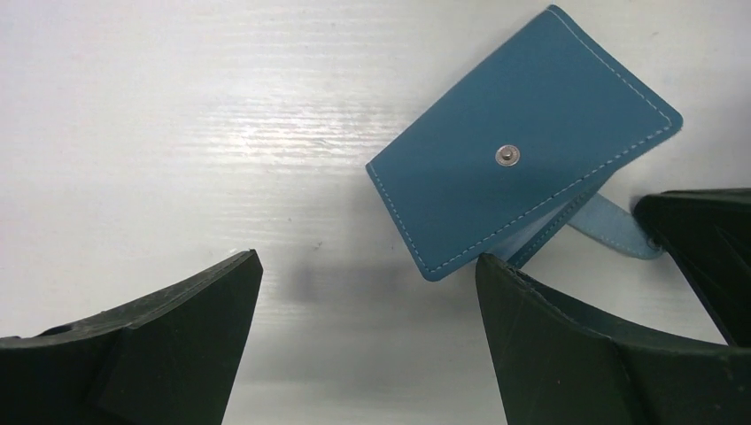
(1) Determine the physical width of the card holder. (in centimetres)
Solution: 10
